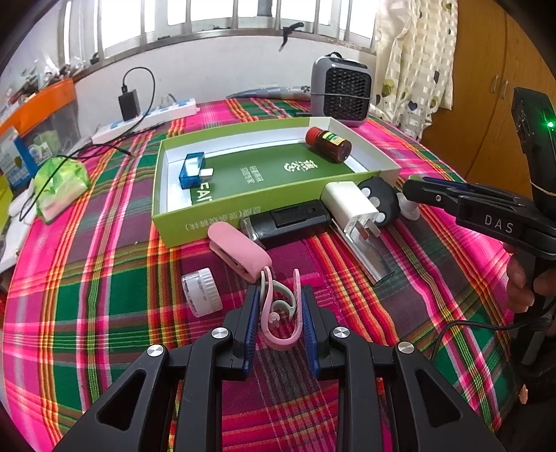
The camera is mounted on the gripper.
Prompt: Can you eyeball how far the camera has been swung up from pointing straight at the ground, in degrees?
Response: 43

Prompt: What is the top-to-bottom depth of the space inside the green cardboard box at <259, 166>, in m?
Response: 0.03

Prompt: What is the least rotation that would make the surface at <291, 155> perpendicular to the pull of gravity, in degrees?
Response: 0

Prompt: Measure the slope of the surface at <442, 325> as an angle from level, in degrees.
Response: 0

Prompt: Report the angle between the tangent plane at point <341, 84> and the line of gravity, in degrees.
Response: 6

